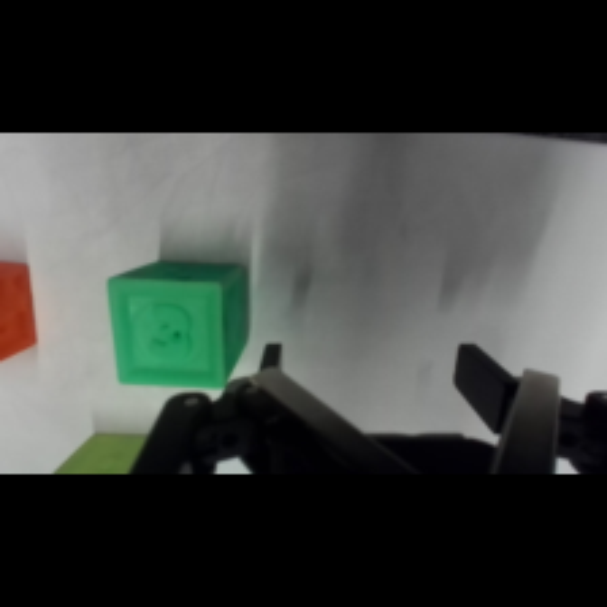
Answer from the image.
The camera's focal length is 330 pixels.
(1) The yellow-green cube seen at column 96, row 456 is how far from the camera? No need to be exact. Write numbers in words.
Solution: nine inches
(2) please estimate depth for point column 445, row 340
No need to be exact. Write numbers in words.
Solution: eight inches
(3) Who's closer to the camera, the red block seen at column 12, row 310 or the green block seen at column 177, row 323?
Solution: the green block
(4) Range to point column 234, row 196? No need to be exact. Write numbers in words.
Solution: eight inches
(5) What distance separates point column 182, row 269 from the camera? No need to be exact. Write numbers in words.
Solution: seven inches
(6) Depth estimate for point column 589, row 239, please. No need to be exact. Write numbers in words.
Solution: eight inches
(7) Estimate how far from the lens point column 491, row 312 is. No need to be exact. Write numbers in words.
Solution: eight inches
